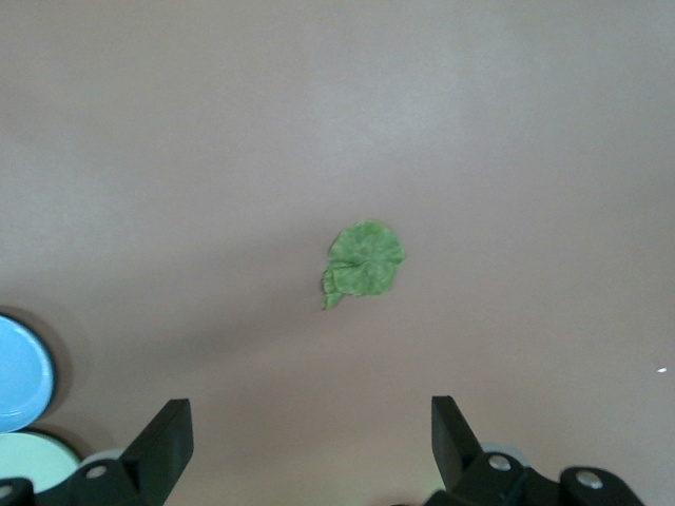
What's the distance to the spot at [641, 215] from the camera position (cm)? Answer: approximately 59.4 cm
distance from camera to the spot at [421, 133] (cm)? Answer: approximately 56.8 cm
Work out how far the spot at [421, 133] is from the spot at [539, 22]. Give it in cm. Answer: approximately 21.1 cm
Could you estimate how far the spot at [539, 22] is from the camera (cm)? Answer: approximately 54.1 cm
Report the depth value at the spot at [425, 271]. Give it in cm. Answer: approximately 60.7 cm
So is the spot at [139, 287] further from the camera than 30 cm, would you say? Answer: yes
